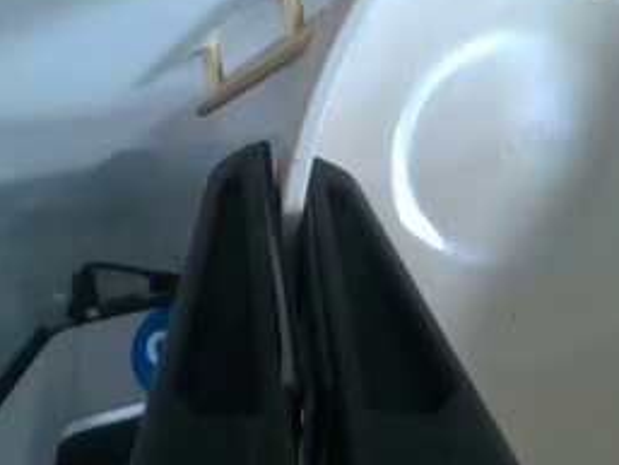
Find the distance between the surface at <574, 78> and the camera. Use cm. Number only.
17.4
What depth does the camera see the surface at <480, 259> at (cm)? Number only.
18.1
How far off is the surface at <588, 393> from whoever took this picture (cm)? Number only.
18.2
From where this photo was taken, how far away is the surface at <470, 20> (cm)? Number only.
15.7
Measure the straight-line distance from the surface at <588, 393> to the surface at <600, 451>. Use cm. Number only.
1.3
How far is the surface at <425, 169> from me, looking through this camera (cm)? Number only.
16.8
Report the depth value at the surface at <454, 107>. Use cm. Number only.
16.6
